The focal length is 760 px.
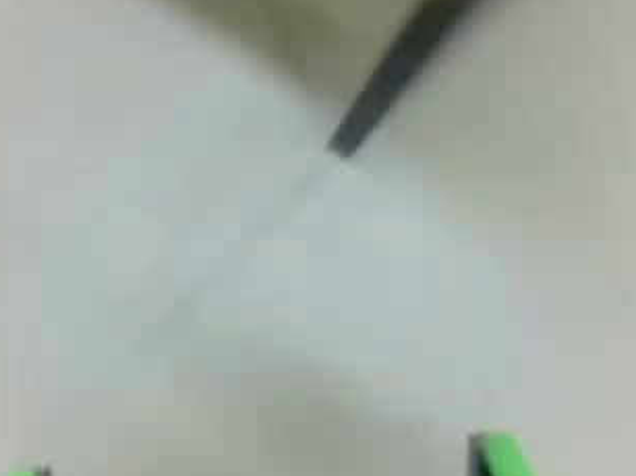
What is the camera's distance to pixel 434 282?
331 mm

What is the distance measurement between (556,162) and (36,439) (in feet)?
0.880

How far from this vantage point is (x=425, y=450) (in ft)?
1.050

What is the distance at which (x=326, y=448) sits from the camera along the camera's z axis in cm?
32.0

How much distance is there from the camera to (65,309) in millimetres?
325

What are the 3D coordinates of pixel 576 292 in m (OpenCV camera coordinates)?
(0.118, 0.024, 0.331)

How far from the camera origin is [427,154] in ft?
1.104

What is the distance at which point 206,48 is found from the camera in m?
0.340

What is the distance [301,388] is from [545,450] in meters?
0.114

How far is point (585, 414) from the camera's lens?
1.063 feet

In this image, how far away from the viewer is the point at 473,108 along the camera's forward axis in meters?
0.338

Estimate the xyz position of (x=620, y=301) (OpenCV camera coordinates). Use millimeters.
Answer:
(140, 28, 331)

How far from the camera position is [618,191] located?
13.20 inches

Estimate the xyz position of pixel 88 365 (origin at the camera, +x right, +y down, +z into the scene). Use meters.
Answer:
(-0.101, 0.057, 0.322)

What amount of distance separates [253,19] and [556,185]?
15.9 cm

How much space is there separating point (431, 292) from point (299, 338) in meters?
0.061

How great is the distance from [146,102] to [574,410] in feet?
0.791

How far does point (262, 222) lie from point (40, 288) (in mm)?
105
